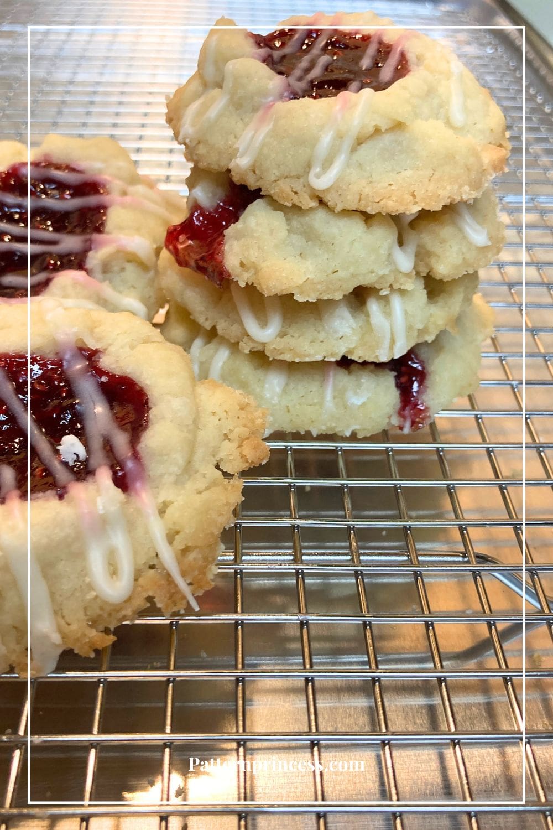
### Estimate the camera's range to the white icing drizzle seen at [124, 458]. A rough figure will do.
That's 17 cm.

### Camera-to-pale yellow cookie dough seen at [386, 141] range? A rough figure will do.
Maybe 18 cm.

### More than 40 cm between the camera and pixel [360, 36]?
no

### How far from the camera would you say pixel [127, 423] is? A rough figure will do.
Around 17 cm.

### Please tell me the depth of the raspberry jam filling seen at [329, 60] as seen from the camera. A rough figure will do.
It's 20 cm away.

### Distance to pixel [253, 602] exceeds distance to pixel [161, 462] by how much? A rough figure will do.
That's about 3 cm.

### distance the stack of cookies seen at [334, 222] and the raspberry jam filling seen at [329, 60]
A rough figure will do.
Close to 3 cm.

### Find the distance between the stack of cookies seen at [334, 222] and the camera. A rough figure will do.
Roughly 19 cm from the viewpoint.

